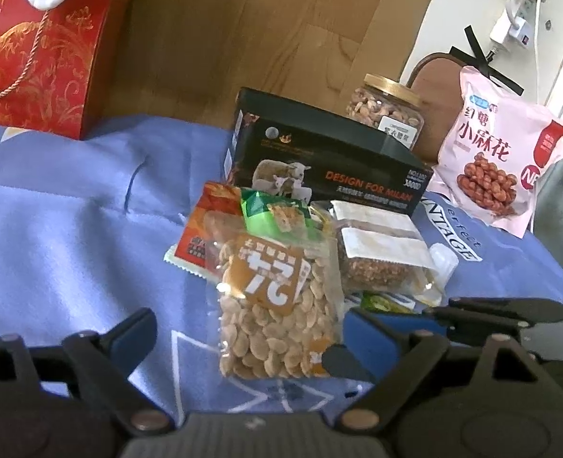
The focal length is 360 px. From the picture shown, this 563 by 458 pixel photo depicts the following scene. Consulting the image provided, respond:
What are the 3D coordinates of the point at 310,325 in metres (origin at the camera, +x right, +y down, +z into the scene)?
(0.017, 0.054, 0.195)

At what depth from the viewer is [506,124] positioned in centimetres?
46.9

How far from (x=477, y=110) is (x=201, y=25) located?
437 mm

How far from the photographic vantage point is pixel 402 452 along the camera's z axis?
0.049 metres

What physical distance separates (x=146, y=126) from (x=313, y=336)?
32.0cm

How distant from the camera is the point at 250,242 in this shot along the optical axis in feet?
0.661

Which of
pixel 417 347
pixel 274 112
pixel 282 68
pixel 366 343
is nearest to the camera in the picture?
pixel 417 347

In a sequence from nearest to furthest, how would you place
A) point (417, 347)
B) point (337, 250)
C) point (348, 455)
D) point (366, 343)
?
point (348, 455)
point (417, 347)
point (366, 343)
point (337, 250)

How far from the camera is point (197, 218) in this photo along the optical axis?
0.712 ft

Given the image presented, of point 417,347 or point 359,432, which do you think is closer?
point 359,432

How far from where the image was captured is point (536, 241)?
0.534m

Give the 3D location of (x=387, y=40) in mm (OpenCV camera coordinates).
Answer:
(164, -280, 462)

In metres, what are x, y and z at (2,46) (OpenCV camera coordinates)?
(-0.272, -0.184, 0.235)

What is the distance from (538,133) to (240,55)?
1.607 feet

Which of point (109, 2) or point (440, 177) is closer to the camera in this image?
point (109, 2)

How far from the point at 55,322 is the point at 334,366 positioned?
149 mm

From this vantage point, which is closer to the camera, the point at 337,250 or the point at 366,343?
the point at 366,343

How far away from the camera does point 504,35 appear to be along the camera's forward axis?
0.445 metres

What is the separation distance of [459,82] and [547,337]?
1.616 ft

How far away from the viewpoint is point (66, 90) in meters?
0.288

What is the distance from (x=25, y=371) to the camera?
0.203 feet

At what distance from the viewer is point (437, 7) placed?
44.2 cm

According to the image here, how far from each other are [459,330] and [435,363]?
0.459ft
